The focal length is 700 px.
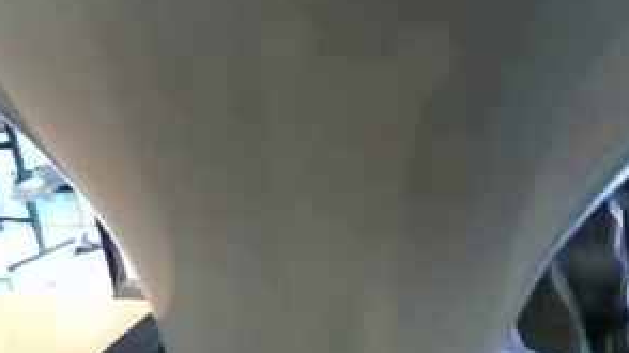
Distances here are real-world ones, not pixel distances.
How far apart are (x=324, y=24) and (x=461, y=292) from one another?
28 mm

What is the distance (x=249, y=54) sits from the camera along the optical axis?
1.89 inches

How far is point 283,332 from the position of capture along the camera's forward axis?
0.061m

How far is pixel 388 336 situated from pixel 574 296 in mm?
310

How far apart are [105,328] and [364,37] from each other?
1105 mm

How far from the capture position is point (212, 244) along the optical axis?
0.189 feet

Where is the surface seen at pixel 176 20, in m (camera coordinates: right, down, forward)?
(-0.010, -0.011, 0.047)

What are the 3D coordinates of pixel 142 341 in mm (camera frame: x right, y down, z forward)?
(-21, 20, 83)

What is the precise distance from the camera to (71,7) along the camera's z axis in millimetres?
48

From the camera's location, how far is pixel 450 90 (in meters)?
0.050

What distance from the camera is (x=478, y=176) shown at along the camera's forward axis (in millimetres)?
55

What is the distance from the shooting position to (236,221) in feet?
0.182

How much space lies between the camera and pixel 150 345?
0.267ft

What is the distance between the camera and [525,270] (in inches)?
2.52

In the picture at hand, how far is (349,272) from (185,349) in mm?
21

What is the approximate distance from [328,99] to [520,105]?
14 millimetres

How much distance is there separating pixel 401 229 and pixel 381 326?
0.010m

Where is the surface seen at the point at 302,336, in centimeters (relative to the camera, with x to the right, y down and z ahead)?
(-0.1, 1.4, 6.1)
